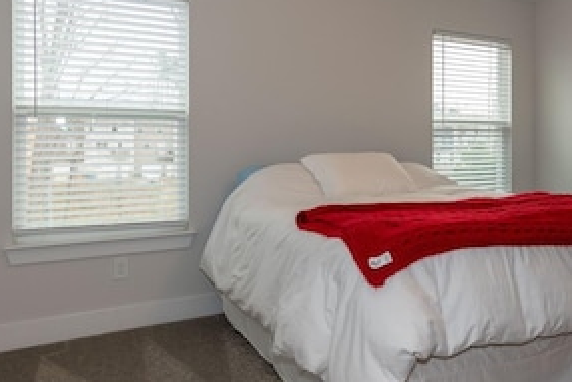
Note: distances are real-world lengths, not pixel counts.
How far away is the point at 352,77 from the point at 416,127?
0.71m

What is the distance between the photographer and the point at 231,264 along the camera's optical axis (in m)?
3.02

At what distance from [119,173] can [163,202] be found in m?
0.31

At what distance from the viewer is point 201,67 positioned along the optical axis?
3621 millimetres

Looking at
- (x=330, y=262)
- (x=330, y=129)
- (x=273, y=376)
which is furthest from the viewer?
(x=330, y=129)

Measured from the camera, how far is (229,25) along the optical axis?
144 inches

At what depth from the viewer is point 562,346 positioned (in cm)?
217

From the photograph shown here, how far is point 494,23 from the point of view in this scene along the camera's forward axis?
178 inches

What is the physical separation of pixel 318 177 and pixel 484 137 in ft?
6.54

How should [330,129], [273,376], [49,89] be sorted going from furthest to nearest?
1. [330,129]
2. [49,89]
3. [273,376]

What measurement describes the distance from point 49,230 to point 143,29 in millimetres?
1277

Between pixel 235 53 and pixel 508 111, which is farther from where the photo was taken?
pixel 508 111

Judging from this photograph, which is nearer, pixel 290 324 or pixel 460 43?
pixel 290 324

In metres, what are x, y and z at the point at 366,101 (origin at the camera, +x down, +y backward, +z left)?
(-0.69, -4.11, -0.63)

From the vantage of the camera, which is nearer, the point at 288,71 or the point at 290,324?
the point at 290,324

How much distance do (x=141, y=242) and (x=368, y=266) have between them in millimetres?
2088

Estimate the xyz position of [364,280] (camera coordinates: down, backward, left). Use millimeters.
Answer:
(292, -1863, -276)

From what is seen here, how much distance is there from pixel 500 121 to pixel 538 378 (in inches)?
120

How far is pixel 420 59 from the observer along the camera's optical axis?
4.26 m

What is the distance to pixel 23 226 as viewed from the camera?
135 inches

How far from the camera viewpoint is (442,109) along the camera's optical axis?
443 centimetres

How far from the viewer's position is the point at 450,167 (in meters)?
4.55

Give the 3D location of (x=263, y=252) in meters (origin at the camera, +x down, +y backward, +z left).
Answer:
(0.27, -2.65, 0.07)
